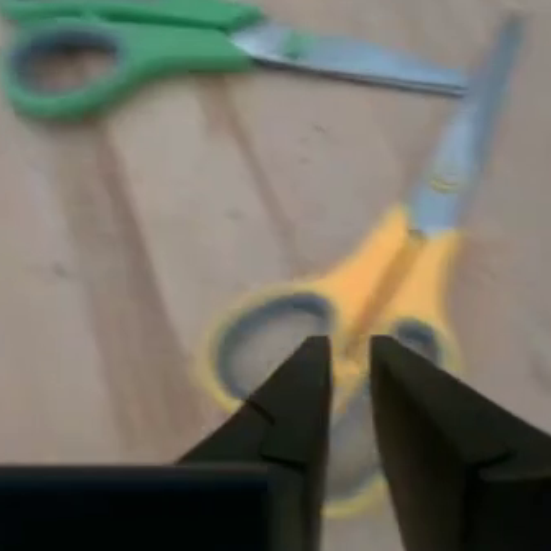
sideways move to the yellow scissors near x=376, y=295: 0.6 in to the right
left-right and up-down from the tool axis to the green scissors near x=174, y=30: 2.2 in to the left; 2.7 in up
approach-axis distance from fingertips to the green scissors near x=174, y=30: 4.5 in
